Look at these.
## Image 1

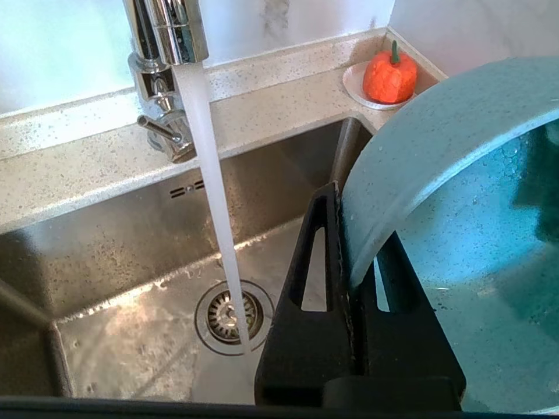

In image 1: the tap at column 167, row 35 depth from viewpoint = 184 millimetres.
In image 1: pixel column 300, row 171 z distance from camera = 571 millimetres.
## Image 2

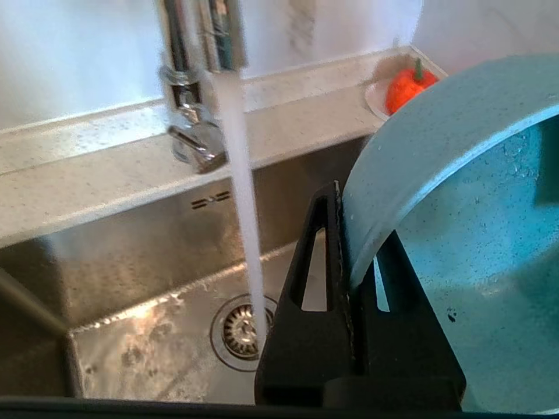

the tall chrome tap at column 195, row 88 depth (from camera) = 404 millimetres.
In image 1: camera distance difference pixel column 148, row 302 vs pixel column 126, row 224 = 92 millimetres.
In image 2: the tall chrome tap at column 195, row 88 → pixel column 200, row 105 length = 18 millimetres.
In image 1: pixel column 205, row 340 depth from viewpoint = 545 millimetres.
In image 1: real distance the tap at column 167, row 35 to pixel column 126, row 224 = 339 millimetres.
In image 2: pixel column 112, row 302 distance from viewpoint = 540 millimetres.
